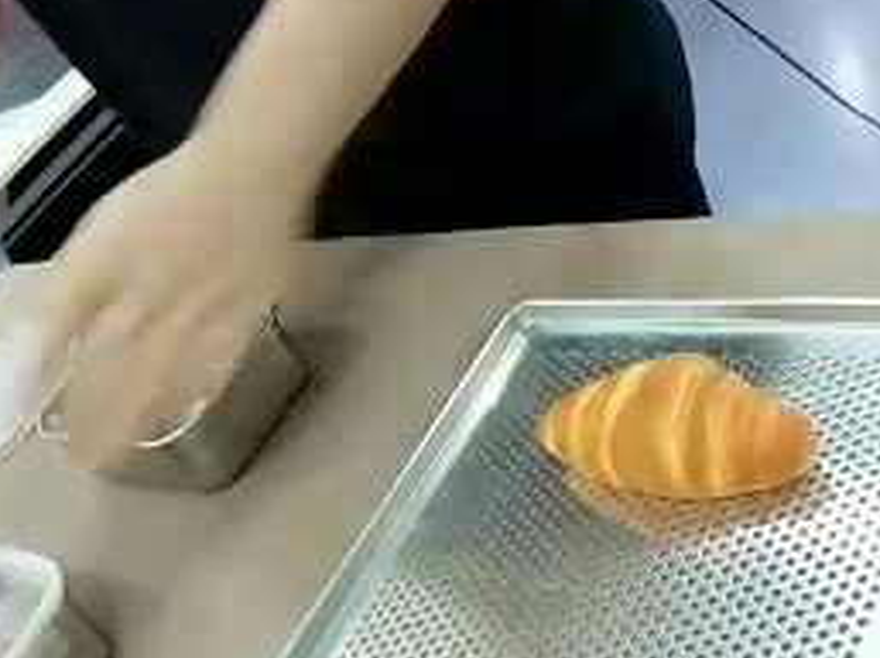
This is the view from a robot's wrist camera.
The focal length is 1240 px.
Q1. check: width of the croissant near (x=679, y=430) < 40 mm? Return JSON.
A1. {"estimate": false}

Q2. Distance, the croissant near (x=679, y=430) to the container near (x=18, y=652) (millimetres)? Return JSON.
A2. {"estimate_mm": 375}

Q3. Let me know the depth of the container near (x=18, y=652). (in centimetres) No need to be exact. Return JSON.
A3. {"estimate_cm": 62}

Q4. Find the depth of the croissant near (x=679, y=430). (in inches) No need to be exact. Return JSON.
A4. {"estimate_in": 21}

